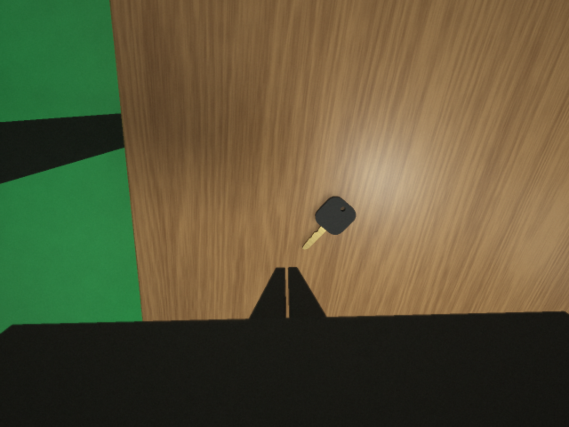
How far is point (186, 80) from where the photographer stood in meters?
0.188

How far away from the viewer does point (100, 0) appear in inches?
31.05

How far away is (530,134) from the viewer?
203 mm

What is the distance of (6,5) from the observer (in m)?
0.792

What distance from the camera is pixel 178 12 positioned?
0.570ft

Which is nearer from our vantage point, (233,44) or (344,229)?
(233,44)

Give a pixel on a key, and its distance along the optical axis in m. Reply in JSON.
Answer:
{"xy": [332, 219], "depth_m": 0.223}

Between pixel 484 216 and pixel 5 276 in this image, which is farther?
pixel 5 276

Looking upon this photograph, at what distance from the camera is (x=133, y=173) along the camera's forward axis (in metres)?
0.211

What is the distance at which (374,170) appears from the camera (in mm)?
212

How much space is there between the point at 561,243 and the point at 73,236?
1331 millimetres

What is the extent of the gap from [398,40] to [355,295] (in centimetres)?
20.2

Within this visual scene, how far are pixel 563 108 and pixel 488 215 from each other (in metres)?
0.087

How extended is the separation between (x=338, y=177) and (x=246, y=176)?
0.070 m

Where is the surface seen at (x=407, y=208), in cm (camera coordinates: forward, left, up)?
(22.4, -9.9, 0.4)

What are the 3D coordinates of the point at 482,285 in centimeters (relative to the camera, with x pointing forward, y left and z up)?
(25.2, -17.8, -6.5)

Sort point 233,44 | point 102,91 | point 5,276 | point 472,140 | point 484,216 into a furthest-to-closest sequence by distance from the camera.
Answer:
point 5,276 → point 102,91 → point 484,216 → point 472,140 → point 233,44

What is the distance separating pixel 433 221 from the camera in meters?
0.228
